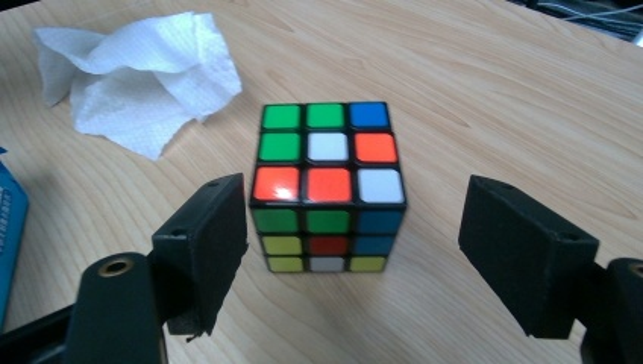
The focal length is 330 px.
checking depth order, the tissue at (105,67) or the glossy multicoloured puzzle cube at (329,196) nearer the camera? the glossy multicoloured puzzle cube
